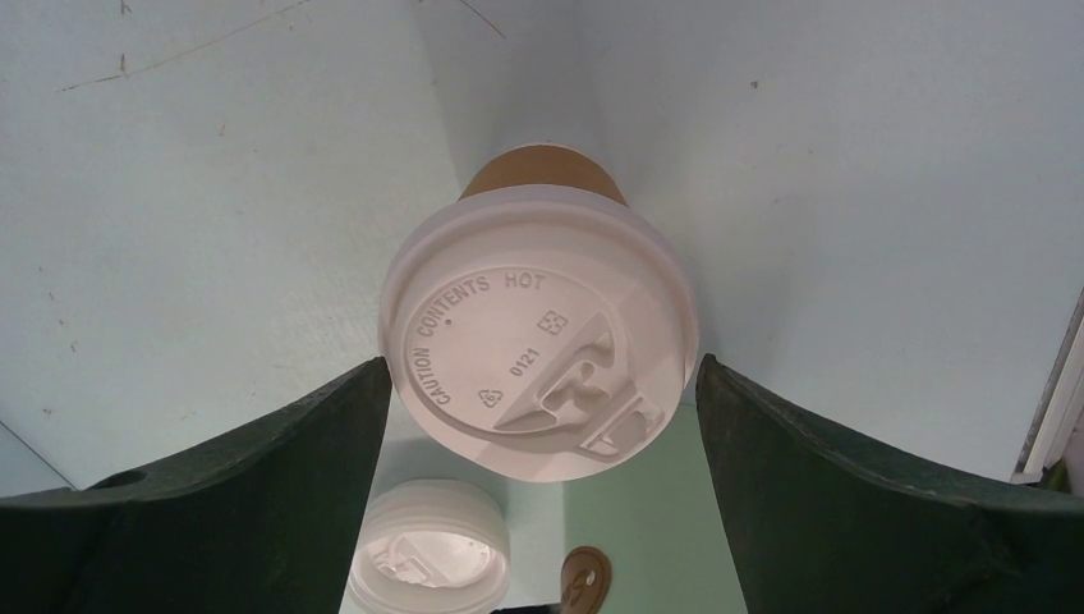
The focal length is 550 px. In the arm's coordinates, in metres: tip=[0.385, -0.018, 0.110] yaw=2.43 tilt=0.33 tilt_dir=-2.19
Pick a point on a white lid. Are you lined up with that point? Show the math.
White lid: at (537, 333)
Going straight down, the gripper lands at: (540, 369)
Gap right in the image ≈ 0.000 m
Gap up in the image ≈ 0.013 m
Image right, in the arm's axes = (cos(yaw), sin(yaw)) = (cos(2.43), sin(2.43)) = (-0.757, 0.653)
Image up, in the arm's axes = (-sin(yaw), cos(yaw)) = (-0.653, -0.757)
Move = gap right × image right + gap up × image up = 0.000 × (-0.757, 0.653) + 0.013 × (-0.653, -0.757) = (-0.008, -0.010) m
New position = tip + move = (0.385, -0.018) + (-0.008, -0.010) = (0.377, -0.028) m
Length of the move = √((-0.008)² + (-0.010)²) = 0.013 m
Lined up (within 0.02 m)? 0.013 < 0.02, so yes
